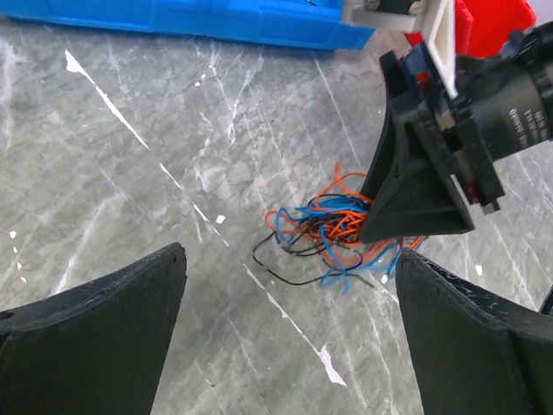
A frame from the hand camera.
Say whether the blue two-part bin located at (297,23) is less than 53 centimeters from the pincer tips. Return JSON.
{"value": true}

